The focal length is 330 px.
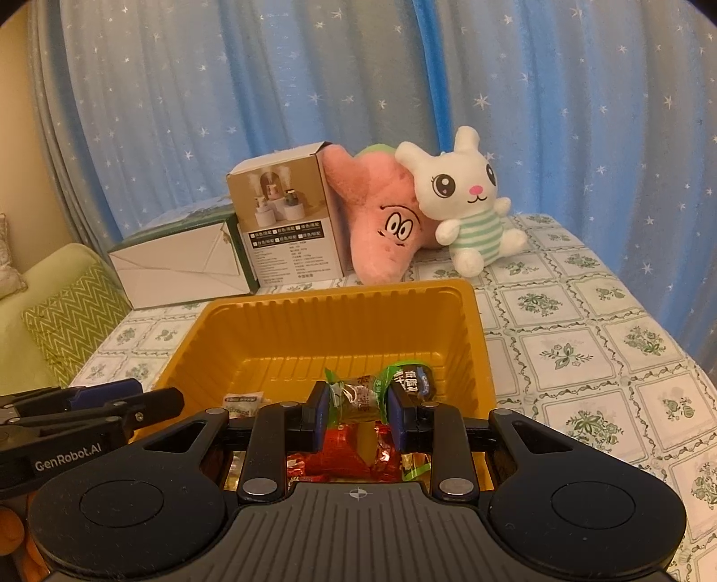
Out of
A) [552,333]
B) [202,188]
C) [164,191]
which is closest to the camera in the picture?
[552,333]

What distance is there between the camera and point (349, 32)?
47.7cm

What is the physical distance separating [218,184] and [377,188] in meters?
0.561

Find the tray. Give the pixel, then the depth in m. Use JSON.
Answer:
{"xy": [340, 295], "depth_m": 0.309}

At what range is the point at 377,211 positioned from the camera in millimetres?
432

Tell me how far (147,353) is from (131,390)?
0.282 m

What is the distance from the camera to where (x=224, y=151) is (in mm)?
727

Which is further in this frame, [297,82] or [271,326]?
[297,82]

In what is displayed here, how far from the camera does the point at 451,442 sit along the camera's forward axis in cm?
7.5

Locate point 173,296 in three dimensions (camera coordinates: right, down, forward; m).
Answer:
(-0.311, -0.023, 0.506)

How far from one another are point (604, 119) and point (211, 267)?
758 millimetres

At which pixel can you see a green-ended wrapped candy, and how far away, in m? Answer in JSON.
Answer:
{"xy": [358, 395], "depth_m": 0.131}

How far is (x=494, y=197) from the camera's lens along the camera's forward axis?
391mm

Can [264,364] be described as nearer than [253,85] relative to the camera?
Yes

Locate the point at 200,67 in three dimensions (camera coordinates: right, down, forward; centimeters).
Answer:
(-38.2, -59.1, 59.3)

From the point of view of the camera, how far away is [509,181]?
1.777ft

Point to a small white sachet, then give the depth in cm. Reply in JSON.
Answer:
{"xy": [242, 398], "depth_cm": 28.7}

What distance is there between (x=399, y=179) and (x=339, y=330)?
229 mm

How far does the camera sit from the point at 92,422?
0.110 metres

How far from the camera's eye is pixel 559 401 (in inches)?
9.55

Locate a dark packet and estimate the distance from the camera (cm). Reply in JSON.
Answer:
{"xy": [414, 381], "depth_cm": 27.0}
